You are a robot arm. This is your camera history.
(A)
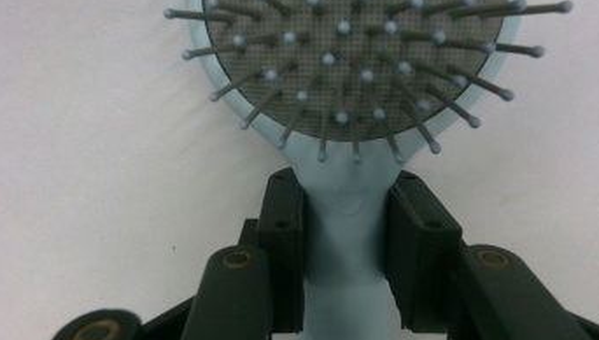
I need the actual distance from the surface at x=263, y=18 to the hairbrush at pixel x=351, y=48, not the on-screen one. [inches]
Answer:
Best guess: 0.7 inches.
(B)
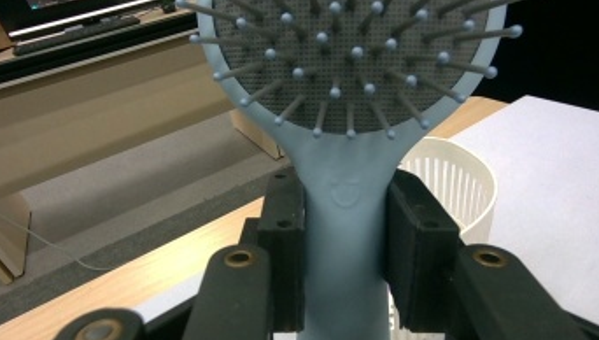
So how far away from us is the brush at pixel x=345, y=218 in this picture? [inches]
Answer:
Looks like 3.6 inches.
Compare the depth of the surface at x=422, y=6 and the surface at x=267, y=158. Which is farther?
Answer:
The surface at x=267, y=158, I'd say.
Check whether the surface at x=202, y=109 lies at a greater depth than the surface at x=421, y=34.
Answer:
yep
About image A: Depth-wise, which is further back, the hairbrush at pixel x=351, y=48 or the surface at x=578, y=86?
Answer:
Farther: the surface at x=578, y=86
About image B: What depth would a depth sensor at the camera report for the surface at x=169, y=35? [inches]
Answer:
That's 39.5 inches.
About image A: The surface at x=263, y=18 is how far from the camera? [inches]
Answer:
2.9 inches.
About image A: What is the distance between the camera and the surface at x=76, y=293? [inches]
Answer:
4.8 inches from the camera.
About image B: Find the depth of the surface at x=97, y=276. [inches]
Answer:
Somewhere near 57.7 inches.
